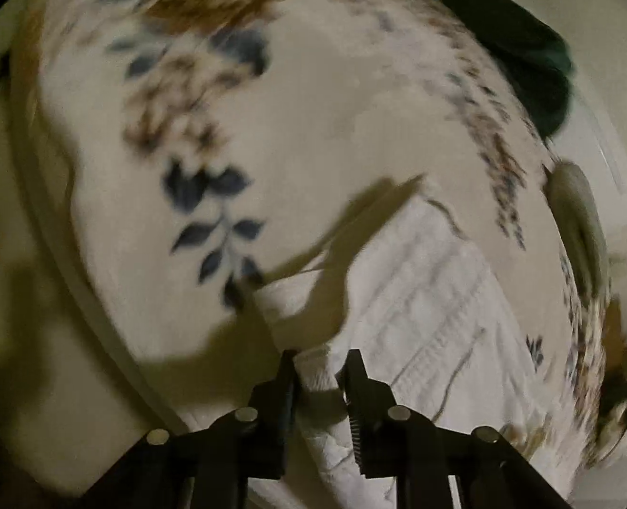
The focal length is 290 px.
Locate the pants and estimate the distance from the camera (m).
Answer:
[411, 300], 0.158 m

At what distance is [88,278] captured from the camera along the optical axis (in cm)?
10.6

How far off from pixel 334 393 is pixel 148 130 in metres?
0.16

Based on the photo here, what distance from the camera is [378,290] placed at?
147mm

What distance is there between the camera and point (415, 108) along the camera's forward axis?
24.0 centimetres

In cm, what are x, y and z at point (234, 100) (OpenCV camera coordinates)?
(-5.0, -10.0, 16.4)

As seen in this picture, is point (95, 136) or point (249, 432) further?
point (95, 136)

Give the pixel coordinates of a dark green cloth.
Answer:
[516,43]

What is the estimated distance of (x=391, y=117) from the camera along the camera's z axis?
22.0 centimetres

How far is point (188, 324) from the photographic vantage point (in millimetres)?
120

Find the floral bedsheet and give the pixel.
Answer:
(268, 124)

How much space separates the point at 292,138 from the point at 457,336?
0.542ft

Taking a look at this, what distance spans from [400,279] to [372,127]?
0.12 meters

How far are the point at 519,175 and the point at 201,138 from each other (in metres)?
0.42

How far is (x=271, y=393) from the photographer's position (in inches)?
3.47

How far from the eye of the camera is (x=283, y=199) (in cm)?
16.1

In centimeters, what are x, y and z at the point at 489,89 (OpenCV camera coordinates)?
(37.3, -36.7, 47.2)

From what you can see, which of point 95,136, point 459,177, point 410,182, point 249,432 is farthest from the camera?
point 459,177

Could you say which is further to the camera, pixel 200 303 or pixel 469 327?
pixel 469 327

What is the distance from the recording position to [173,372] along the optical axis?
11.1cm
